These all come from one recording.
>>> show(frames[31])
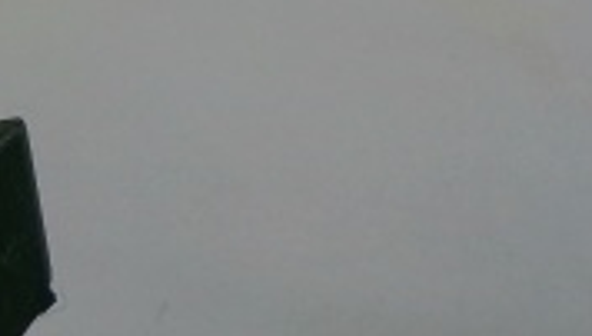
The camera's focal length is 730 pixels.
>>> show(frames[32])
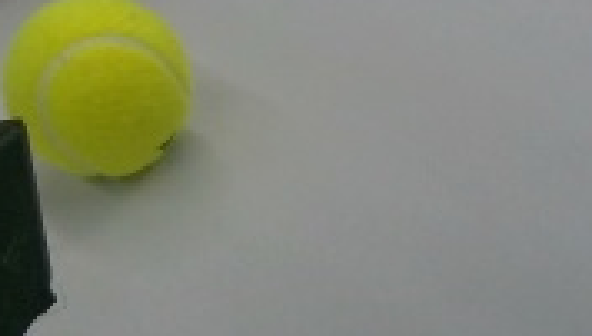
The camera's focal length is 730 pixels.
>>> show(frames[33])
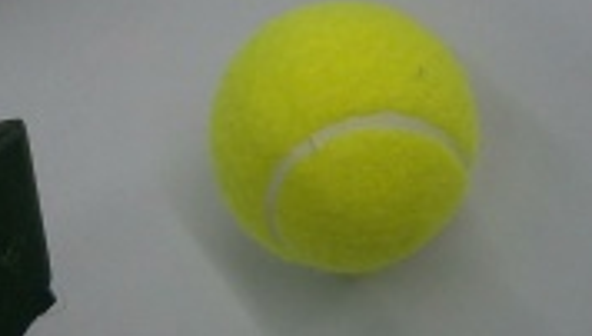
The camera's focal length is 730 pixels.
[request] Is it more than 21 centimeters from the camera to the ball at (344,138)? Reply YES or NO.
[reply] NO
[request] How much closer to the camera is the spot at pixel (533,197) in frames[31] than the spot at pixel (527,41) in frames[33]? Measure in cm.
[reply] 4.0 centimeters
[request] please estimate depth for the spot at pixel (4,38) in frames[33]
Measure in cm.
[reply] Approximately 25.3 centimeters
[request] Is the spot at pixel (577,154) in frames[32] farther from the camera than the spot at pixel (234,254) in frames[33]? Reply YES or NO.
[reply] YES
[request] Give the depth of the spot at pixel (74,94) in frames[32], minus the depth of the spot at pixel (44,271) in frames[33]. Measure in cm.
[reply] 15.1 centimeters
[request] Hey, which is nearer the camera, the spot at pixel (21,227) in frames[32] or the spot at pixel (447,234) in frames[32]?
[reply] The spot at pixel (21,227) in frames[32]
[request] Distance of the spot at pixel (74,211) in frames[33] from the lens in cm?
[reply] Approximately 21.8 centimeters
